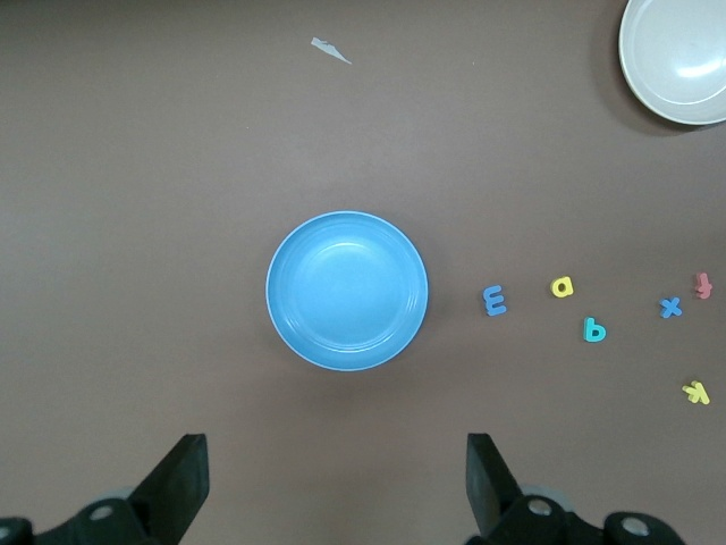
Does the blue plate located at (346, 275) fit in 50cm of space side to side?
Yes.

